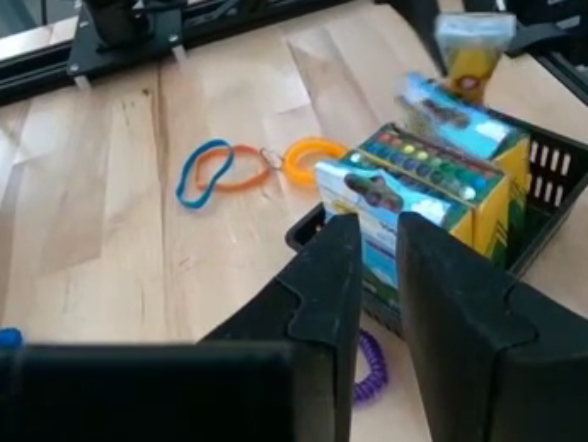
does the black tray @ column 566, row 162 fall within 30cm of gripper tips
(Y/N) Answer: Y.
